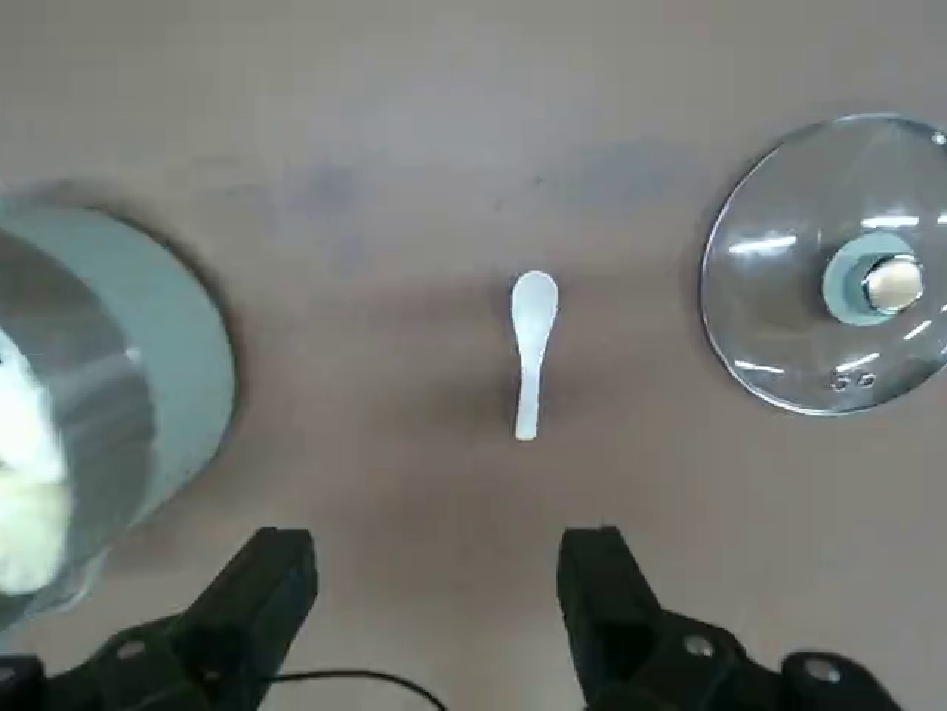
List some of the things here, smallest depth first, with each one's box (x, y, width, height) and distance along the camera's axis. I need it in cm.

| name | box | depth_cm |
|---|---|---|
| glass pot lid | [701, 114, 246, 301] | 43.3 |
| white spoon | [510, 271, 48, 170] | 45.2 |

